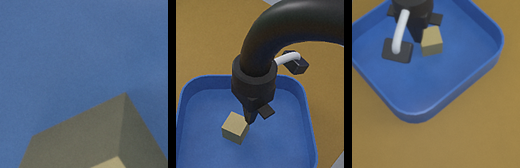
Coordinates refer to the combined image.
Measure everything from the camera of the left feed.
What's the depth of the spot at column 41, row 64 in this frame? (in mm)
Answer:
roughly 190 mm
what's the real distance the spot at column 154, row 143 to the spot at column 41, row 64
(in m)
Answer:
roughly 0.056 m
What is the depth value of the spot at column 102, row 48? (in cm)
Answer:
roughly 18.4 cm
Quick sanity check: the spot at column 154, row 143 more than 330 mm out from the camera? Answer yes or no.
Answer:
no
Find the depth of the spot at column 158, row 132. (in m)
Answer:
roughly 0.197 m
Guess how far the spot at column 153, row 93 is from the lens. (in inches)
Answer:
roughly 7.5 in
